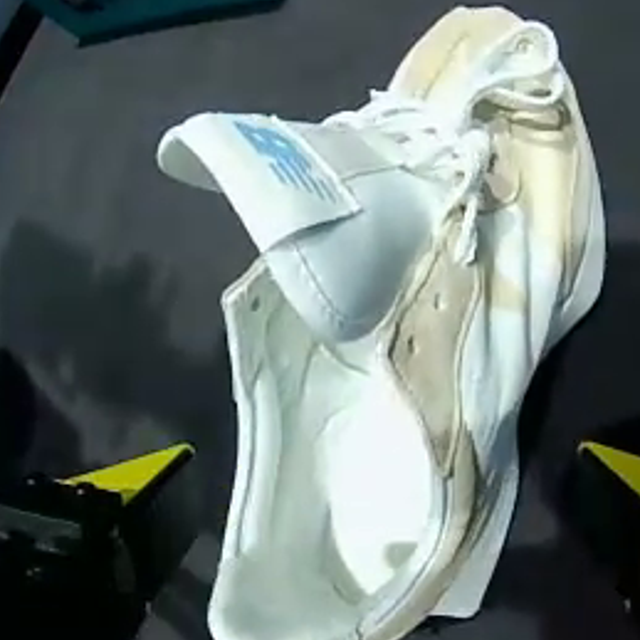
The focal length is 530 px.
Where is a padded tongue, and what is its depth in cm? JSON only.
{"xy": [329, 206], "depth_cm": 11.5}
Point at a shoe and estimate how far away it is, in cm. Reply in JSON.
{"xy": [428, 228], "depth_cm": 14.5}
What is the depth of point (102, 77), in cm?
48.4
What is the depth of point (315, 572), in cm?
14.8
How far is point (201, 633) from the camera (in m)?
0.256
